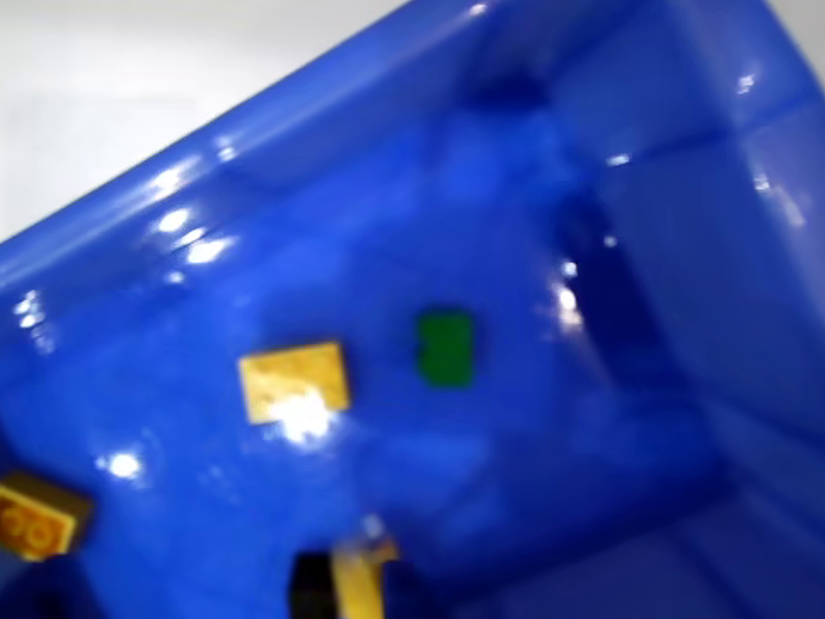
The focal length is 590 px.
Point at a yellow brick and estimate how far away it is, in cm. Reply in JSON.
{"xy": [278, 377], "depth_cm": 14.4}
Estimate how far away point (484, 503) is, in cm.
15.4
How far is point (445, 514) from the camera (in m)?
0.15
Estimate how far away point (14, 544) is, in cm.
15.0
